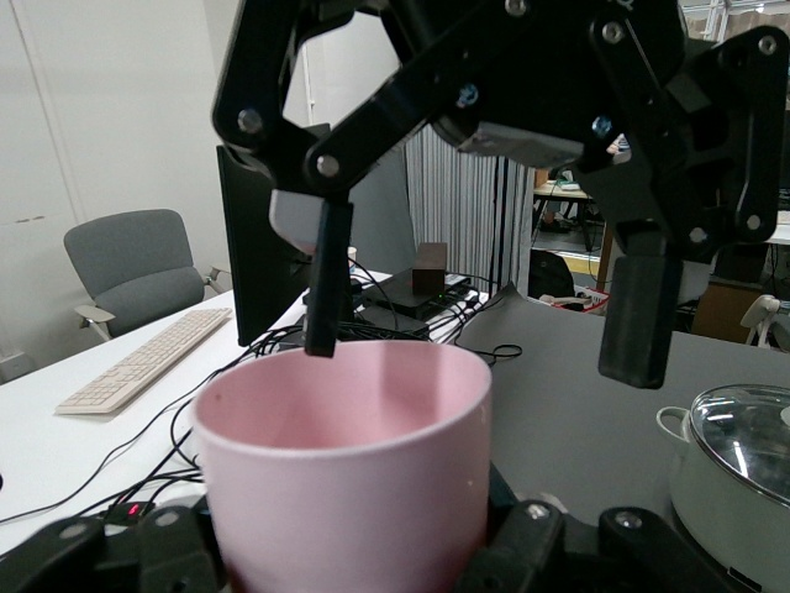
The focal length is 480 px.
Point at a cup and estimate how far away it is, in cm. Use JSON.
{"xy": [343, 462], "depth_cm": 8.9}
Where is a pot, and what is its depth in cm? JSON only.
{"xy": [731, 468], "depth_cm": 50.7}
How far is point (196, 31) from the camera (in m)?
2.297
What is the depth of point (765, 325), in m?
1.734
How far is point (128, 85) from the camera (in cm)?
208.5
